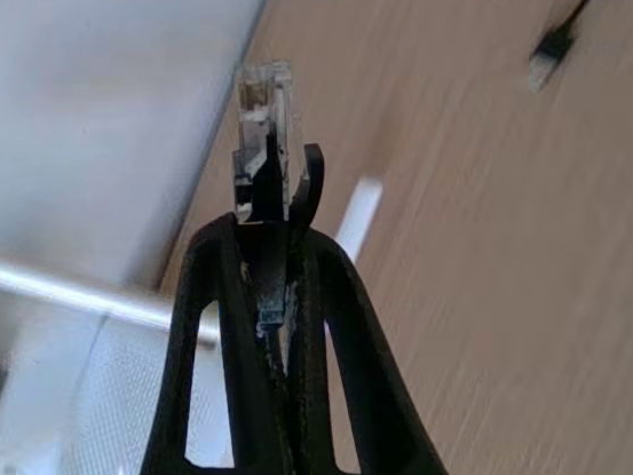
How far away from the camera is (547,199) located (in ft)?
1.288

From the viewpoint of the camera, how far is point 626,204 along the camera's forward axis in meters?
0.376

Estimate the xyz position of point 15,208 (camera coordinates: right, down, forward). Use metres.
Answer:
(-0.164, -0.016, 0.392)

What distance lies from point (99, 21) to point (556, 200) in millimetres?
254

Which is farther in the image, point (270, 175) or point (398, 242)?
point (398, 242)

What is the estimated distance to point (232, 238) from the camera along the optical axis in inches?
4.68

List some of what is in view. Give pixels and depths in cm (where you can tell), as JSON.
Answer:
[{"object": "ethernet cable", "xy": [264, 126]}, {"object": "router", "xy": [107, 429], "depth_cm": 44.8}]

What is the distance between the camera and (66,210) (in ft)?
1.374

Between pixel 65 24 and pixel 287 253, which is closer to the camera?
pixel 287 253

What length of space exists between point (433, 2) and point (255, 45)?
117mm

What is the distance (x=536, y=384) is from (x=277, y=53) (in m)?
0.253

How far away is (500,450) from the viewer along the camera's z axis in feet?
1.242

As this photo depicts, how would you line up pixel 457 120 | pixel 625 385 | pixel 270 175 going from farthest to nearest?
pixel 457 120, pixel 625 385, pixel 270 175

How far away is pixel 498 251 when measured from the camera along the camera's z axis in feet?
1.305

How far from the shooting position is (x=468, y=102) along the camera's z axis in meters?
0.422

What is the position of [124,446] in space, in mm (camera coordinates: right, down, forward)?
(-117, 127, 440)

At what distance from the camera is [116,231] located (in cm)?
45.2

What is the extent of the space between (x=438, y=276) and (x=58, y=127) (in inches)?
8.63
